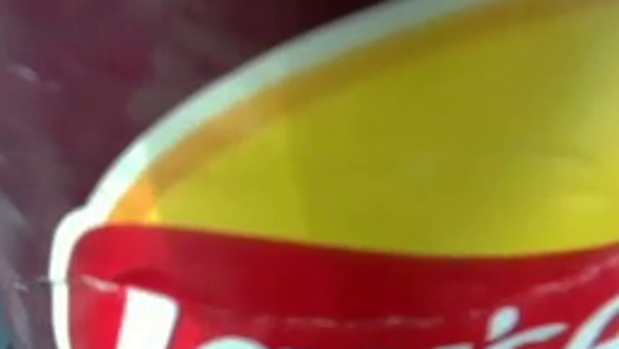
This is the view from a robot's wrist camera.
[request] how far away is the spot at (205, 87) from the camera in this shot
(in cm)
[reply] Seen from the camera, the spot at (205, 87) lies at a depth of 3.9 cm.
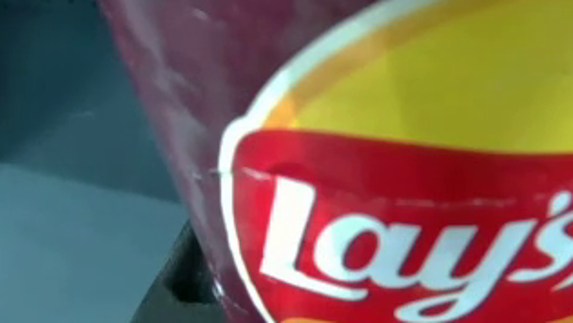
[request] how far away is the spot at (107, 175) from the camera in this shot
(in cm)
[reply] Seen from the camera, the spot at (107, 175) lies at a depth of 40.8 cm.
